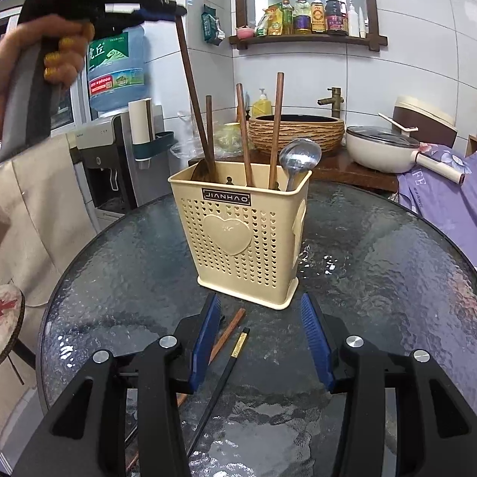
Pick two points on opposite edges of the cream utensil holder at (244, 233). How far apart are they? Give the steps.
Physical size ≈ 16.9 cm
Edge pixels: (225, 293), (241, 163)
Apparent size = √((241 − 225)² + (293 − 163)²) = 131 px
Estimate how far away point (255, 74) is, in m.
1.018
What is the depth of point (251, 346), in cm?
23.9
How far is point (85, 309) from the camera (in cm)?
27.1
